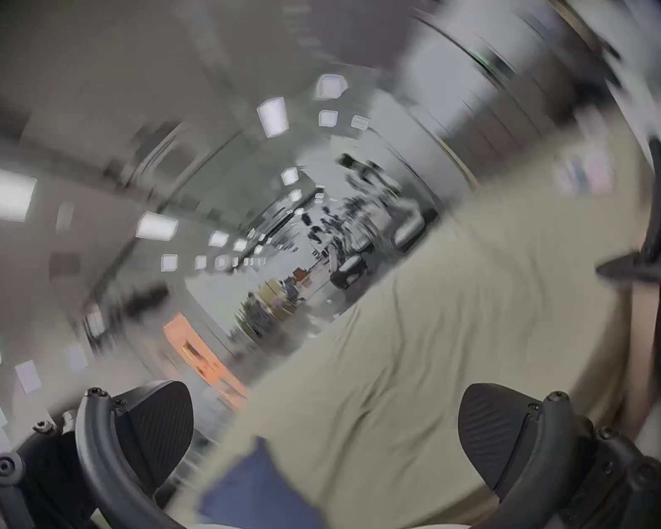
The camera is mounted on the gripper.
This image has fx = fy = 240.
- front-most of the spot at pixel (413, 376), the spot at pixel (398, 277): The spot at pixel (413, 376)
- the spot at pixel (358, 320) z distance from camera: 1.085 m
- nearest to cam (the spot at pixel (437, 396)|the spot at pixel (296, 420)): The spot at pixel (437, 396)
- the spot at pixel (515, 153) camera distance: 0.902 m
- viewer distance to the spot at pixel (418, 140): 2.960 m
